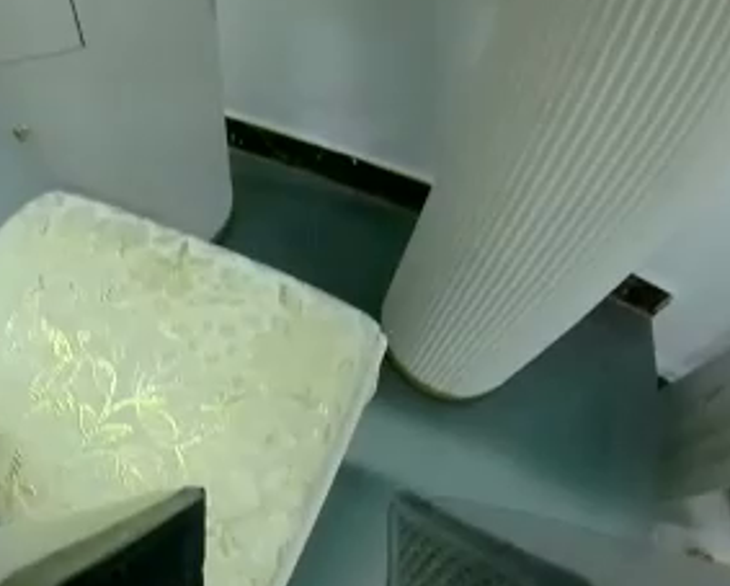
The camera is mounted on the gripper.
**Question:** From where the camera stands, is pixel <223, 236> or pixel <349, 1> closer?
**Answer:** Pixel <349, 1>

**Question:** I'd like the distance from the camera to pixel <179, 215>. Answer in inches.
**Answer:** 26.2 inches

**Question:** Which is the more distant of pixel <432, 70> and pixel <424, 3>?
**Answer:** Pixel <432, 70>

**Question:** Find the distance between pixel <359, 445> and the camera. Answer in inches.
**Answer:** 26.5 inches

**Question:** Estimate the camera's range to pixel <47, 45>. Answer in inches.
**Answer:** 13.1 inches

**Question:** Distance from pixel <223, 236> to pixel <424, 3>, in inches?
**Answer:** 24.8 inches

